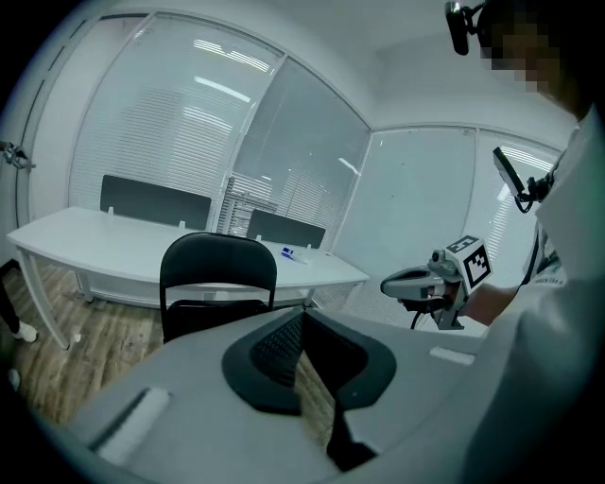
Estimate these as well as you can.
Question: Straight-line distance, the spot at pixel <291, 118> to the spot at pixel <276, 300>? Report lengths in m. No need to be exact. Just the number.
Answer: 1.81

Question: Straight-line distance, the spot at pixel <191, 194> to the spot at pixel <315, 305>? Report lengths in m. No need to be exact. Just the number.
Answer: 1.75

Question: Straight-line distance, the spot at pixel <256, 251> to the spot at pixel <287, 188>? Report lengths in m. No need to be exact. Just the number.
Answer: 0.78

Question: Work out how far the spot at pixel <191, 194> is from the camera's viewpoint. Report lengths in m. No need to be exact. Just the number.
Answer: 0.77

Question: Of the spot at pixel <276, 300> and the spot at pixel <256, 251>, which one is farther from the camera?
Answer: spot at pixel <276, 300>

Question: Give me the range from the camera to the spot at pixel <287, 188>. Report lengths in m. No need to be exact. Just the number.
Answer: 1.15

Question: how far away is the spot at pixel <355, 282> from the camera in this shot
Report lengths in m. No need to be exact. Just the number.
Answer: 1.09

